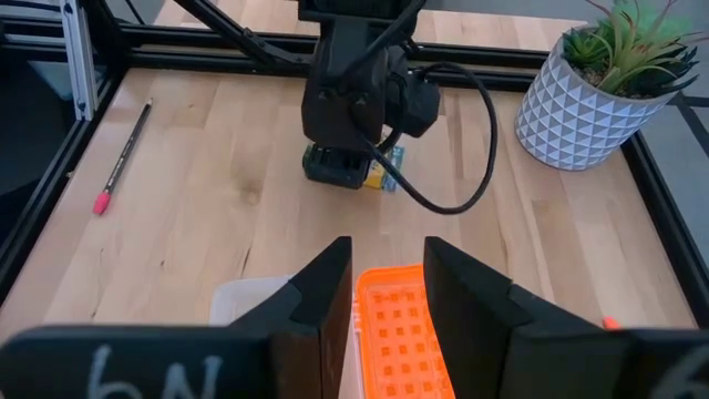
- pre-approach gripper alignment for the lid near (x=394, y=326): right: 30 mm and down: 184 mm
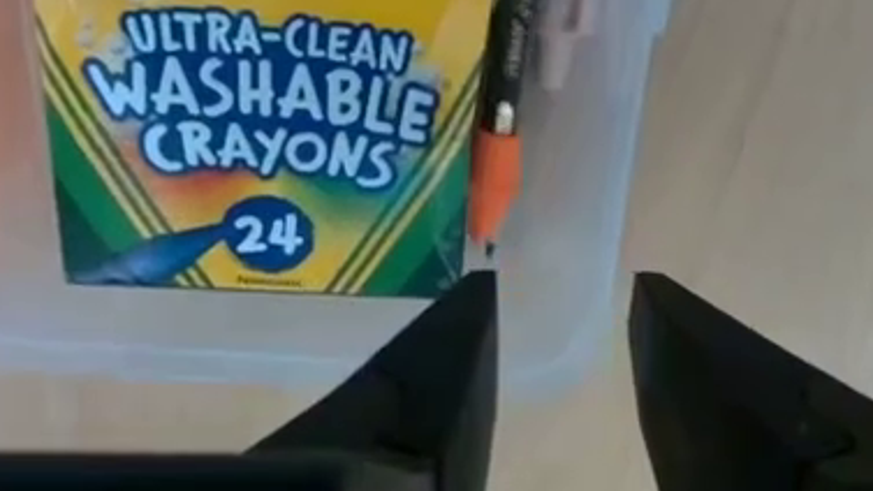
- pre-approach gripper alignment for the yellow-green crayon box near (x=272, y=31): left: 45 mm and up: 37 mm
